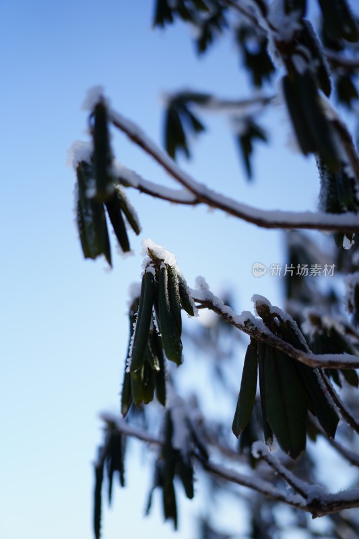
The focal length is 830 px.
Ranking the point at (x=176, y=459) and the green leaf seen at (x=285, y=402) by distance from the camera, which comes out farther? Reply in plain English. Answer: Between the point at (x=176, y=459) and the green leaf seen at (x=285, y=402), the one lying at greater depth is the point at (x=176, y=459).
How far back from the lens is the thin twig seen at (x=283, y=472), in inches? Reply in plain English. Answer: The estimated depth of the thin twig seen at (x=283, y=472) from the camera is 30.3 in.
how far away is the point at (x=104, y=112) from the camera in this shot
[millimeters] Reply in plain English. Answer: The point at (x=104, y=112) has a depth from the camera of 579 mm.
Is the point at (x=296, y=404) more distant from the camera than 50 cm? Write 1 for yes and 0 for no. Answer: 1
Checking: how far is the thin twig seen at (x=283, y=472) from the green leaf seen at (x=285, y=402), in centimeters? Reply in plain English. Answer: The direct distance between the thin twig seen at (x=283, y=472) and the green leaf seen at (x=285, y=402) works out to 11.9 cm.
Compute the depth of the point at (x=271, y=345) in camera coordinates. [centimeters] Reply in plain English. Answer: Seen from the camera, the point at (x=271, y=345) lies at a depth of 69.9 cm.
